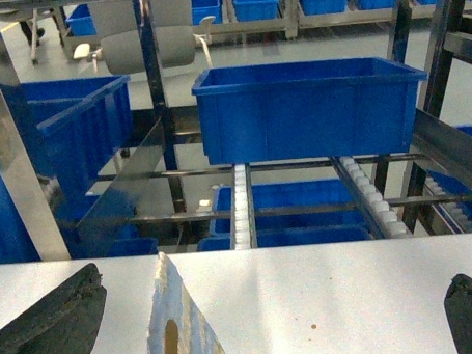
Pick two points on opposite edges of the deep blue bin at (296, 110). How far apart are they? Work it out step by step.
Real size ≈ 44.1 cm
Edges: (199, 117), (415, 102)
Apparent size = sqrt((415 - 199)^2 + (117 - 102)^2) = 217 px
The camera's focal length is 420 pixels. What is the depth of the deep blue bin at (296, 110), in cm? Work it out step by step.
Depth = focal length * real size / apparent size = 420 * 44.1 / 217 = 85.4 cm
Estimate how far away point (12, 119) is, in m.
0.394
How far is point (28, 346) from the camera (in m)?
0.070
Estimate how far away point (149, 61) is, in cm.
105.1
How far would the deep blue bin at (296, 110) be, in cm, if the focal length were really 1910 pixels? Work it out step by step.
Depth = focal length * real size / apparent size = 1910 * 44.1 / 217 = 388.2 cm
